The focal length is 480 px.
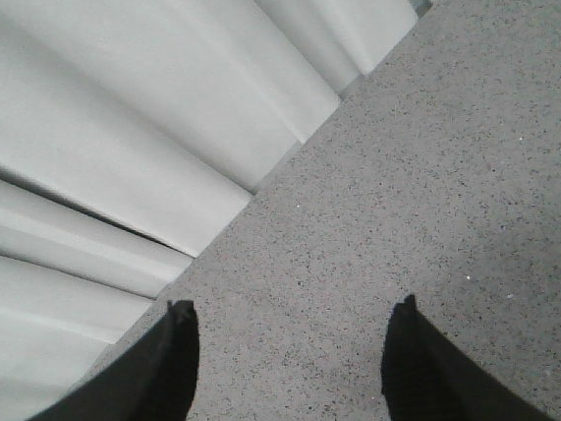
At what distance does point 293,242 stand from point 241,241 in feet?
0.238

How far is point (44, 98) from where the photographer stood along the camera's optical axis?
15.80 inches

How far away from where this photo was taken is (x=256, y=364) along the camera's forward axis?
1.621 ft

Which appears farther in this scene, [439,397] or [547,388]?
[547,388]

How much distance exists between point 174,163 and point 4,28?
7.34 inches

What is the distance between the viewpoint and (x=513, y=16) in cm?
50.6

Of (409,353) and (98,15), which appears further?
(98,15)

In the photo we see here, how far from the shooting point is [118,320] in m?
0.586

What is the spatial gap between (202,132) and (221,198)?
0.267ft

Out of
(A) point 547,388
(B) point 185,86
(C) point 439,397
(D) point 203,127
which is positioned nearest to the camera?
(C) point 439,397

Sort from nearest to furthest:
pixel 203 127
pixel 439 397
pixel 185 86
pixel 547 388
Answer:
1. pixel 439 397
2. pixel 547 388
3. pixel 185 86
4. pixel 203 127

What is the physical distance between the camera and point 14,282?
48.4cm

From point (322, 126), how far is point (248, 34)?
171 mm

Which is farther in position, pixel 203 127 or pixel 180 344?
pixel 203 127

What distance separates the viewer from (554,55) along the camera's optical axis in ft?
1.519

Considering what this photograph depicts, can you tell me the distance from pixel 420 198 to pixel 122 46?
1.021ft

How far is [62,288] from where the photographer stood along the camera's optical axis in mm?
518

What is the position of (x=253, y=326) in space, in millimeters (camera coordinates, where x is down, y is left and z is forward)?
(122, 28, 515)

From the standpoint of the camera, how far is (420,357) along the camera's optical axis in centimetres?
9.0

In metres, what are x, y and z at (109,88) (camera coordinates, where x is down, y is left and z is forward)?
(-0.113, 0.158, 0.453)

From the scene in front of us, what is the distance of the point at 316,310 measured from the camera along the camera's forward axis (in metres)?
0.483

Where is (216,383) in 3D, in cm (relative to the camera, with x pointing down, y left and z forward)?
(17.8, 6.6, 51.0)

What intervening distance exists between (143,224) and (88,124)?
5.08 inches
